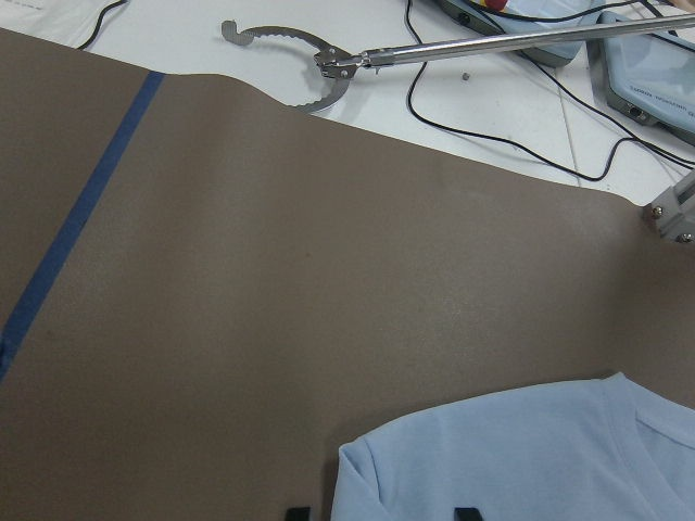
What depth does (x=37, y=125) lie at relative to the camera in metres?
0.29

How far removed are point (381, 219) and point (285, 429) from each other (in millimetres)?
142

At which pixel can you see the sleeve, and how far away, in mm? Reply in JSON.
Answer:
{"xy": [356, 486], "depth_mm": 223}

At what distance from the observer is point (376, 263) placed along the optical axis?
29.5cm

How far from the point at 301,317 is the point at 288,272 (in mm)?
28

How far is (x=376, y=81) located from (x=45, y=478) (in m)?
0.49

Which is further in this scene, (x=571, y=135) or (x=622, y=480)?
(x=571, y=135)

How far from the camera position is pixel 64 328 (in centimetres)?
23.0

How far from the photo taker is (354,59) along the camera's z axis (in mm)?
532

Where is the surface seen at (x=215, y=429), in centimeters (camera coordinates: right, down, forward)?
(-5.8, 7.3, 22.3)

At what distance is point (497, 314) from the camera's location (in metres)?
0.30

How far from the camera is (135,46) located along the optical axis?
0.50 metres

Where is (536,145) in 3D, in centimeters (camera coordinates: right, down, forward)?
(21.6, -13.5, 57.9)

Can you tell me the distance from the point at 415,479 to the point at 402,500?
0.01 meters

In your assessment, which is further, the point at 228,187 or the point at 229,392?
the point at 228,187

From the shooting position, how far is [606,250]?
0.35 m

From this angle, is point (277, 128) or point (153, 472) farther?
point (277, 128)

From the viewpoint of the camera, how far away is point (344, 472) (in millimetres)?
226
